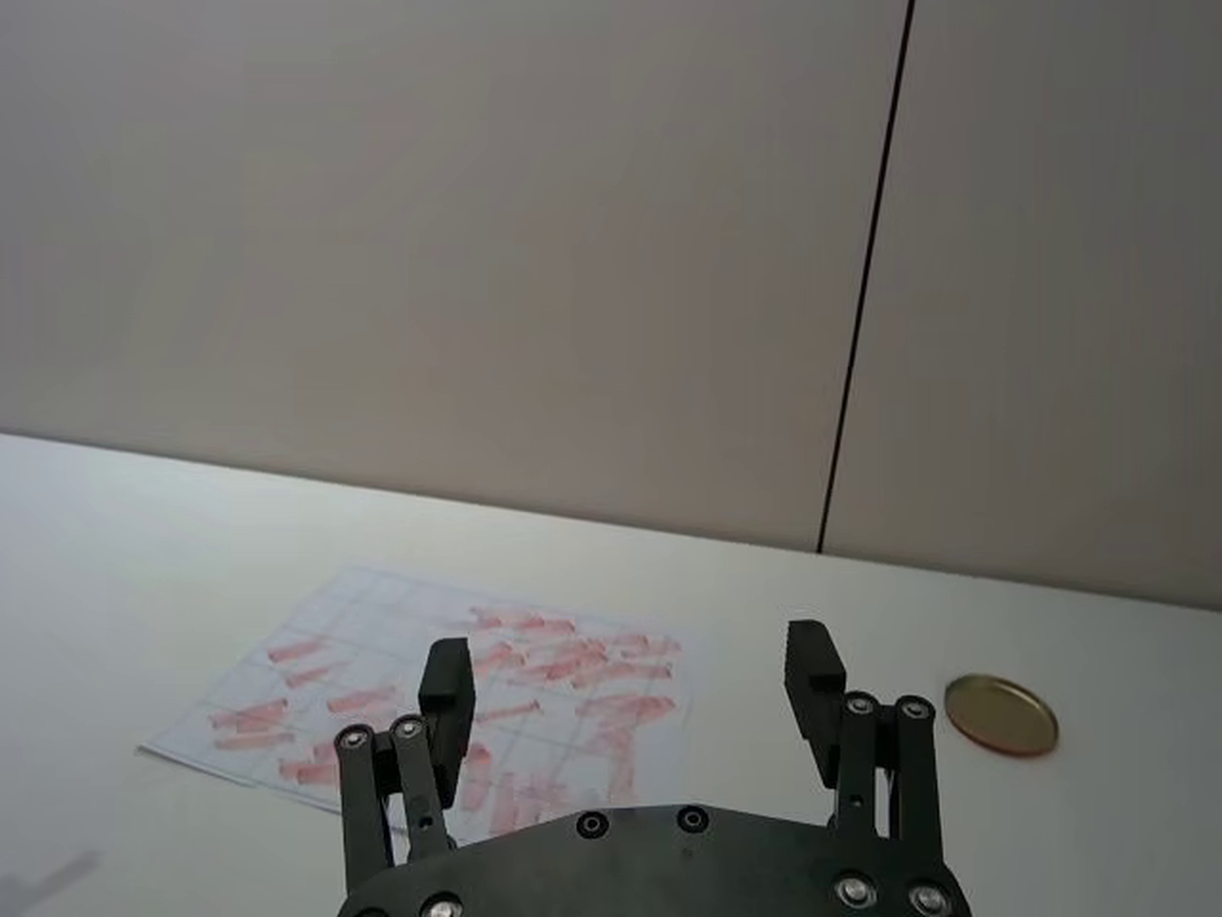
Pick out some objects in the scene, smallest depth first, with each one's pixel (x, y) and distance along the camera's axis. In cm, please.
- white paper sheet: [573, 713], 46.6 cm
- gold metal jar lid: [1001, 715], 46.9 cm

